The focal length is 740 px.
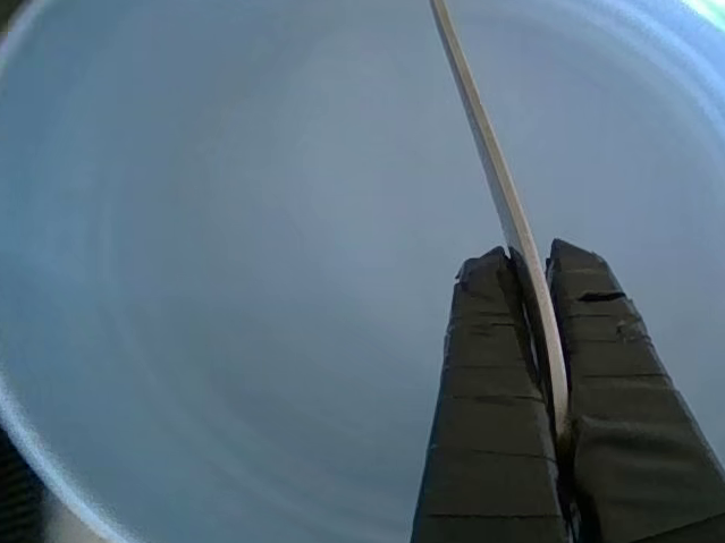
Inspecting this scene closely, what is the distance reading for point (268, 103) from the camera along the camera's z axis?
190mm

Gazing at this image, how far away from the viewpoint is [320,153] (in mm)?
186

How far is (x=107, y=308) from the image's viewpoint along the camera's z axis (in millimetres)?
158

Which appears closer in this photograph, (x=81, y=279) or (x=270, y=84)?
(x=81, y=279)

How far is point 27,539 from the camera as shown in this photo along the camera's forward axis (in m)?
0.145

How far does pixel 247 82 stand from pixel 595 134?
89mm

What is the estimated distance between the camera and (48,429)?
0.424 feet

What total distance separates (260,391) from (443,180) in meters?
0.068

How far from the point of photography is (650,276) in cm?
17.0

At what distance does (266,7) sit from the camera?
0.652 feet

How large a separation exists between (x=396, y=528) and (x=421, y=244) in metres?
0.066

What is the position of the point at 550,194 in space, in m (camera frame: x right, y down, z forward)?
(0.047, -0.019, 0.181)

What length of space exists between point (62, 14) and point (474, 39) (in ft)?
0.324

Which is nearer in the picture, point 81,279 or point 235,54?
point 81,279

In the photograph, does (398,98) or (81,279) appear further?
(398,98)

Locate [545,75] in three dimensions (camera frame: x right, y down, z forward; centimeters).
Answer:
(5.0, -5.3, 19.7)

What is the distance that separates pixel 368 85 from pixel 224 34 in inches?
1.46

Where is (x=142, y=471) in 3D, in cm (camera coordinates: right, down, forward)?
(-3.8, 3.5, 13.6)

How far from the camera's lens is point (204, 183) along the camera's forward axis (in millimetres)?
178

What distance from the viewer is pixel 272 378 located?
158mm

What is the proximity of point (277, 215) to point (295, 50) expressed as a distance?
4.8 centimetres
